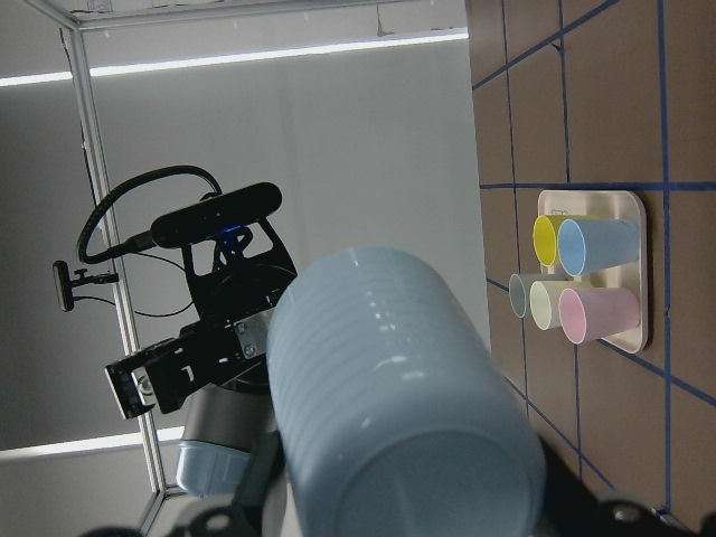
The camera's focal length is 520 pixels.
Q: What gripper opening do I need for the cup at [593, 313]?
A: around 6.4 centimetres
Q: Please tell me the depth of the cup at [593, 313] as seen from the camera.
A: around 67.6 centimetres
